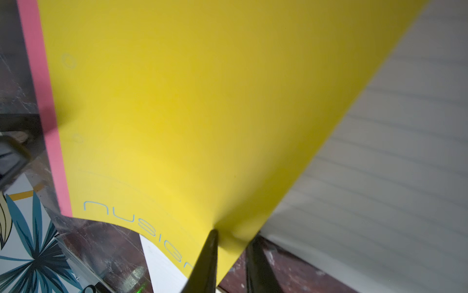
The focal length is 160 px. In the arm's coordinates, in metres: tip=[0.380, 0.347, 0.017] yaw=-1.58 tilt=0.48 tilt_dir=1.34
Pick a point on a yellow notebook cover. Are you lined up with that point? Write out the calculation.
Yellow notebook cover: pixel (195, 99)
Where the gripper would land: (231, 238)
Gap right in the image ≈ -0.010 m
Gap up in the image ≈ 0.074 m
Image right, in the arm's axes = (cos(yaw), sin(yaw)) = (cos(-1.58), sin(-1.58)) = (-0.009, -1.000)
Image up, in the arm's axes = (-sin(yaw), cos(yaw)) = (1.000, -0.009)
Move = gap right × image right + gap up × image up = -0.010 × (-0.009, -1.000) + 0.074 × (1.000, -0.009) = (0.074, 0.009) m
New position = tip + move = (0.380, 0.347) + (0.074, 0.009) = (0.454, 0.356) m
Distance to move = √(0.074² + 0.009²) = 0.075 m
Lined up (within 0.02 m)? 0.075 ≥ 0.02, so no
